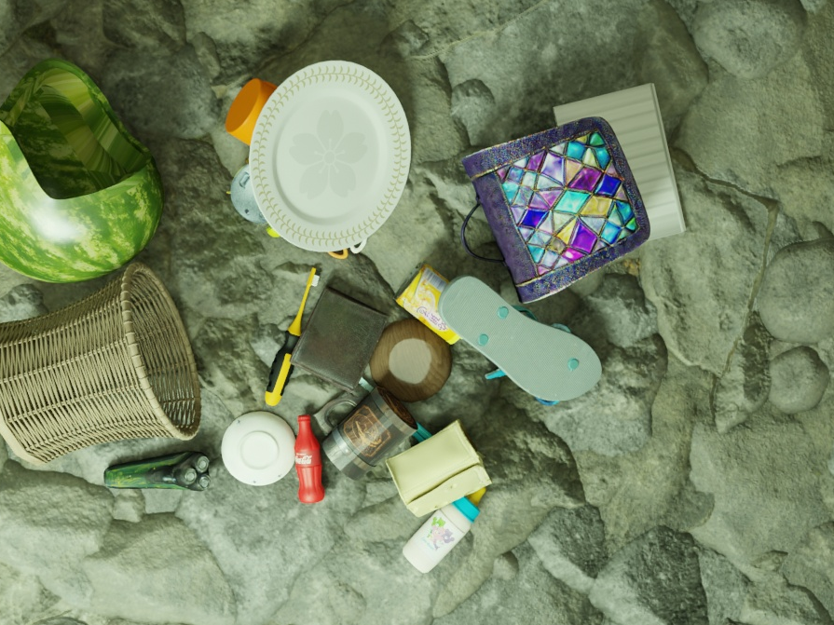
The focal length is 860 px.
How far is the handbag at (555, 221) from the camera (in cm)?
112.1
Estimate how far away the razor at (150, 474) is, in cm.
115.2
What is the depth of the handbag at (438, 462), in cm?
114.0
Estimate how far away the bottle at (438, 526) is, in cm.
118.0
